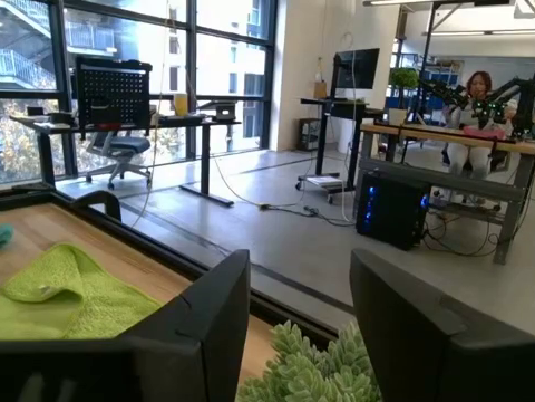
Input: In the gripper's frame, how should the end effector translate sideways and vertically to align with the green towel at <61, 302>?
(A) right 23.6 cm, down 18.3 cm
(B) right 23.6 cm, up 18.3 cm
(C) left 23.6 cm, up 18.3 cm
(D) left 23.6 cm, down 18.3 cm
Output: D
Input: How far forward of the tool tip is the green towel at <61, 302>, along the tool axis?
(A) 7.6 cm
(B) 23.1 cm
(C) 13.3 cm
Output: B
